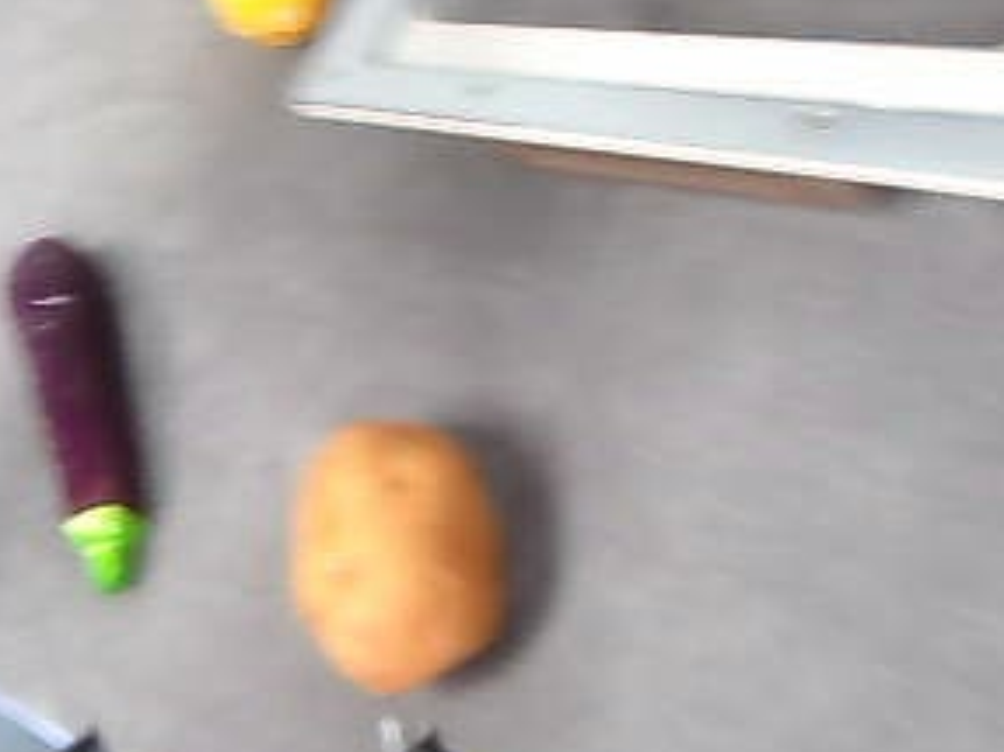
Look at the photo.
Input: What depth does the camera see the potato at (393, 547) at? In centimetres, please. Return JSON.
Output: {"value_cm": 47.4}
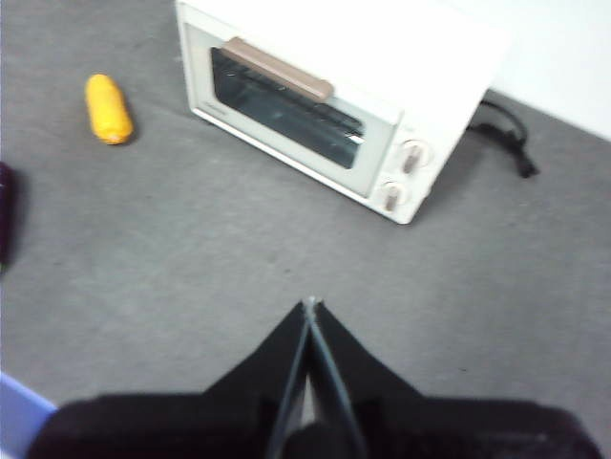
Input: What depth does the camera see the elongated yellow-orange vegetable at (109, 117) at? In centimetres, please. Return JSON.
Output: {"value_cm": 60.4}
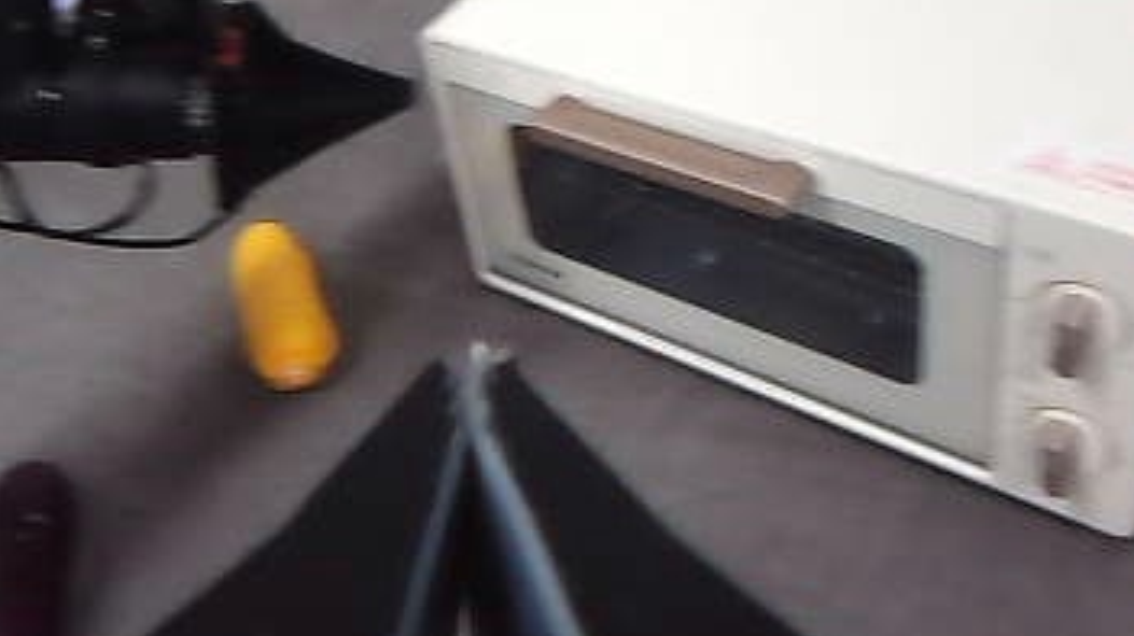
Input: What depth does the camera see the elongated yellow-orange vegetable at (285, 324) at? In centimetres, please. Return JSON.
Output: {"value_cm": 81.6}
